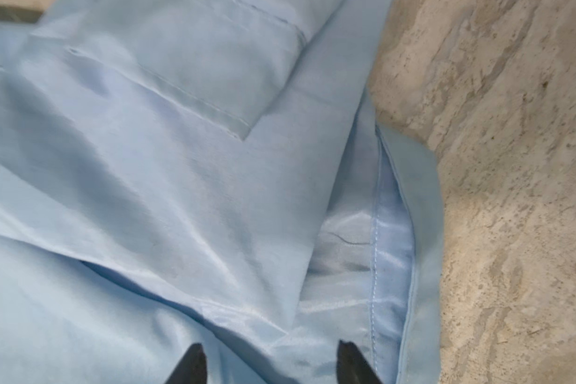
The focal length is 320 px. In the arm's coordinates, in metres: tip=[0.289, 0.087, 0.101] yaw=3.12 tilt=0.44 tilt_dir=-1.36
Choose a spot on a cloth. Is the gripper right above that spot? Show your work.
Cloth: pixel (53, 226)
Where the gripper would land: (280, 277)
Offset right in the image: about -0.105 m
Offset up in the image: about 0.029 m
Image right, in the arm's axes = (cos(yaw), sin(yaw)) = (cos(3.12), sin(3.12)) = (-1.000, 0.022)
Image up, in the arm's axes = (-sin(yaw), cos(yaw)) = (-0.022, -1.000)
Move = offset right * image right + offset up * image up = -0.105 * (-1.000, 0.022) + 0.029 * (-0.022, -1.000) = (0.104, -0.031) m
New position = tip + move = (0.289, 0.087) + (0.104, -0.031) = (0.393, 0.056) m
Length of the move = sqrt(0.104^2 + (-0.031)^2) = 0.109 m
Lined up (within 0.02 m)? 0.109 >= 0.02, so no
